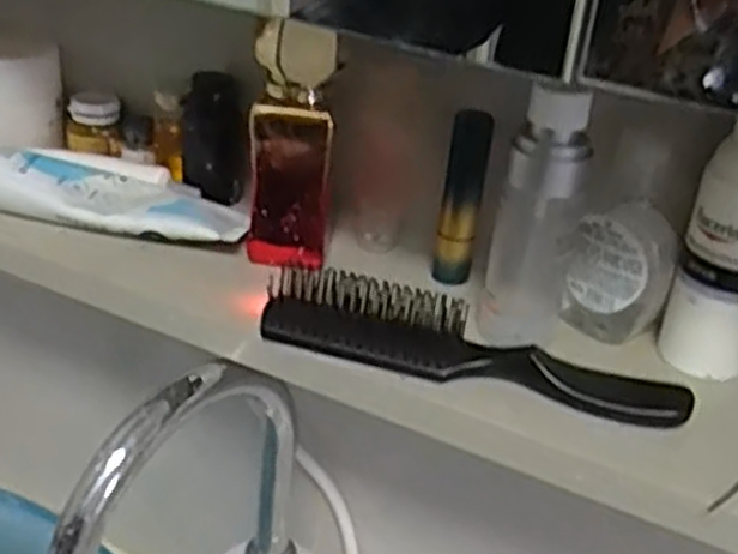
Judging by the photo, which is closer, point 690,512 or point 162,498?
point 690,512

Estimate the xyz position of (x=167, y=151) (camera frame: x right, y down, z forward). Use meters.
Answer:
(-0.106, -0.066, 0.491)

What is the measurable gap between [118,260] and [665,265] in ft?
0.794

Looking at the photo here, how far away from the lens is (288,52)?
0.382 metres

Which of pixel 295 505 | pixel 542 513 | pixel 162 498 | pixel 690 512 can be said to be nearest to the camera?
pixel 690 512

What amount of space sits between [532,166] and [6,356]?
0.507 meters

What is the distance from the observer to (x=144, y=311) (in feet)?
1.339

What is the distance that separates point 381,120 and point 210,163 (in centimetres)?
9.9

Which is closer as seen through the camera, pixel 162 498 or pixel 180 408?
pixel 180 408

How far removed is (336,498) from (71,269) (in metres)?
0.220

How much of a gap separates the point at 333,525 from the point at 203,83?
27.5cm

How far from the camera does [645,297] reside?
1.271 ft

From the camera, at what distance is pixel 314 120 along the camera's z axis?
0.396m

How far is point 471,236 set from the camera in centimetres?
42.1

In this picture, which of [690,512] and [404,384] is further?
[404,384]

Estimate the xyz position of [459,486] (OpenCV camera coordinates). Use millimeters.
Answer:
(50, 116, 518)

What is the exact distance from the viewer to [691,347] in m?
0.379

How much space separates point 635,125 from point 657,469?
0.137 metres

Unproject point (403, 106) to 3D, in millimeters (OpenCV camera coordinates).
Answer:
(16, -80, 434)

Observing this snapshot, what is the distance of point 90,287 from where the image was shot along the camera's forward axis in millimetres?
422

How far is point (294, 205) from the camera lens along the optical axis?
0.416m

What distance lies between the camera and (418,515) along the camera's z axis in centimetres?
54.0

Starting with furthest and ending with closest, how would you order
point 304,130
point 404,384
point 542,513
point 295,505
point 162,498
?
point 162,498
point 295,505
point 542,513
point 304,130
point 404,384
